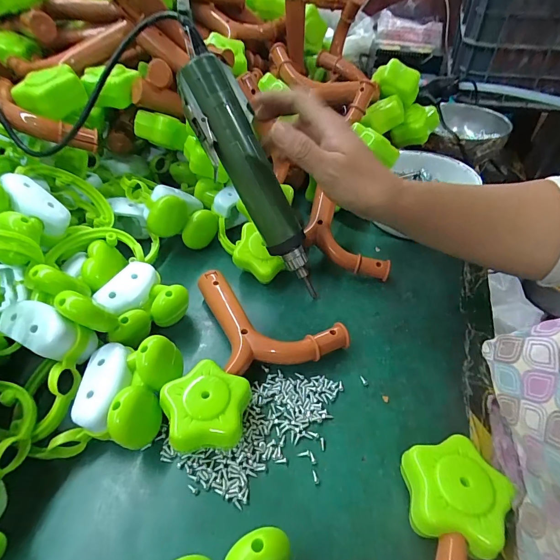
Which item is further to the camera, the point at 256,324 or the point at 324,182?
the point at 256,324

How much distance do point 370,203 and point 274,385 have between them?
0.182 m

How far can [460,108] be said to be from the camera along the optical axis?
573 mm

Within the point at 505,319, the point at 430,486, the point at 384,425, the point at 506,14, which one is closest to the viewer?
the point at 430,486

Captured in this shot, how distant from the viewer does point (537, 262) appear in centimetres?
34.8

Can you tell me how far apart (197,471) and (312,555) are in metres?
0.098

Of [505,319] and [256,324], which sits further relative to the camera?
[505,319]

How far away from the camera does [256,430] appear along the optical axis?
29.2 cm

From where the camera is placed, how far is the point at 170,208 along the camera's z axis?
0.399 m

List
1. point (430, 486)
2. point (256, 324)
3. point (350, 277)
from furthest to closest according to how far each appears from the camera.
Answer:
point (350, 277), point (256, 324), point (430, 486)

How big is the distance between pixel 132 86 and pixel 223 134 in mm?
171

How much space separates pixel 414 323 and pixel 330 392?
0.124 meters

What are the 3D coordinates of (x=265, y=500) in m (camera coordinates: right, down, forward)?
(-0.011, 0.159, 0.258)

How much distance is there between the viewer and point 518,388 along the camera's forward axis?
7.58 inches

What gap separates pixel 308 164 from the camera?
0.303 m

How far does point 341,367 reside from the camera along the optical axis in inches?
13.15

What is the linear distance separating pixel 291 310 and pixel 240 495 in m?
0.183

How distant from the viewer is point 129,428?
0.262 meters

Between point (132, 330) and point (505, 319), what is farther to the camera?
point (505, 319)

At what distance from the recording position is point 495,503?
224 millimetres

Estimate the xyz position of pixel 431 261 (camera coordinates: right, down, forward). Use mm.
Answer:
(184, -22, 435)

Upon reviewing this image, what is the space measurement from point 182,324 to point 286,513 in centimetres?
19.7

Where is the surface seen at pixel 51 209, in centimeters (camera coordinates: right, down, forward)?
(-21.2, -6.5, 33.2)
